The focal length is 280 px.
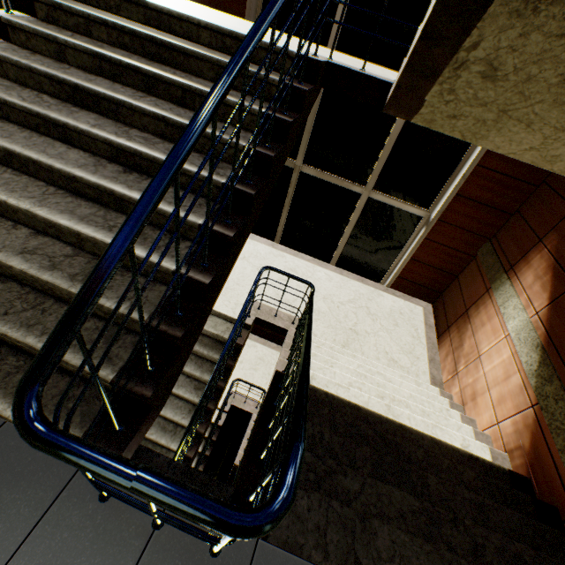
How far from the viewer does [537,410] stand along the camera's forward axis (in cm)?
297

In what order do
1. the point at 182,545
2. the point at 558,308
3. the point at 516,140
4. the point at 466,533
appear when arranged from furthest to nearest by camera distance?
the point at 558,308 > the point at 516,140 > the point at 466,533 > the point at 182,545

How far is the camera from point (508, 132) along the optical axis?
2.04 metres

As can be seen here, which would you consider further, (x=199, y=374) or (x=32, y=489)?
(x=199, y=374)

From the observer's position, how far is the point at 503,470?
2773 millimetres

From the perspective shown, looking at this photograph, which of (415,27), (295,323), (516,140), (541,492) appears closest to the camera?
(516,140)

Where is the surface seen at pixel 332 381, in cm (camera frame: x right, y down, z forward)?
(57, 113, 322)

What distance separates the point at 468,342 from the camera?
448 centimetres

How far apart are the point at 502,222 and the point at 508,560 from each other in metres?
4.67

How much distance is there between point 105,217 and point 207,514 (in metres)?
1.84

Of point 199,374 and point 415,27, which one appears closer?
point 415,27

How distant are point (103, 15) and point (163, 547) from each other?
12.4 feet

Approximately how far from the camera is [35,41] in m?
2.29

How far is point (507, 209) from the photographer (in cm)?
464

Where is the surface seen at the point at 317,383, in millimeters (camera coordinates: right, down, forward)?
(389, 1129, 3154)

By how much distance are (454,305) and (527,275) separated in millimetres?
1550

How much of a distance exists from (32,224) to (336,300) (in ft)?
15.1

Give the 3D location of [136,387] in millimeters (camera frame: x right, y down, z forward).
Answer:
(-779, 558, 1506)

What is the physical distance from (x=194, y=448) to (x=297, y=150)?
5222 millimetres

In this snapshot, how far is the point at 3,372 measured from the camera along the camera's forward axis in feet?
5.11

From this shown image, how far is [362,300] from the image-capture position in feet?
18.7

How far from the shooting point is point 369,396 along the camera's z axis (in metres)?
3.19

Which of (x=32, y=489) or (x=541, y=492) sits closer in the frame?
(x=32, y=489)
